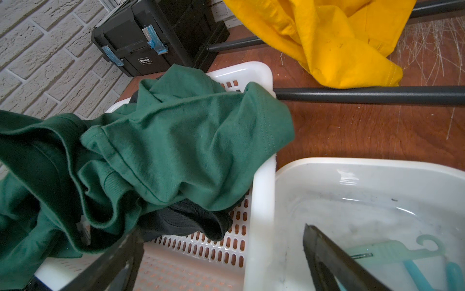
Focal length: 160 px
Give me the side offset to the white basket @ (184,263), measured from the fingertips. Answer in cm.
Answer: 5 centimeters to the left
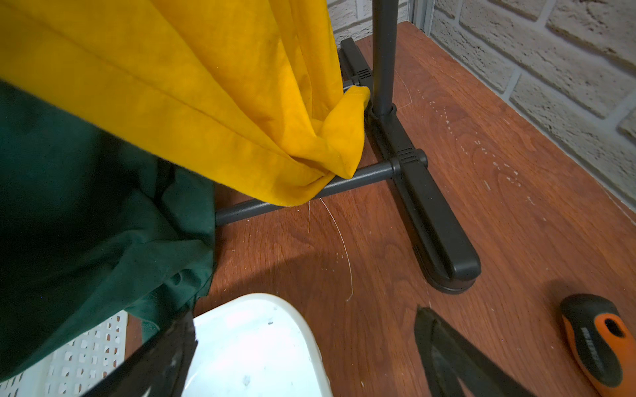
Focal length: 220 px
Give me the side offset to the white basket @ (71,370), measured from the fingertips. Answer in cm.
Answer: 19 centimeters to the left
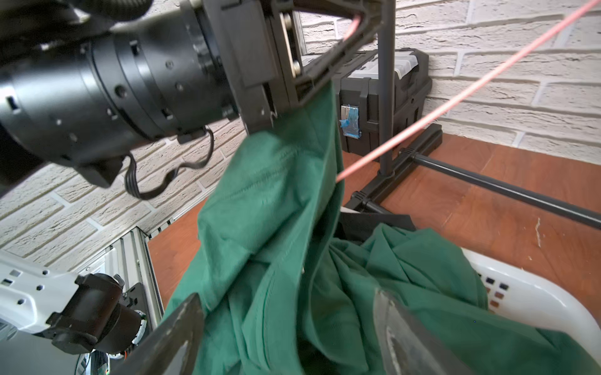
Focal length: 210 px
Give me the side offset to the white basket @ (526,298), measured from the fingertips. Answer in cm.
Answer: 22 centimeters to the right
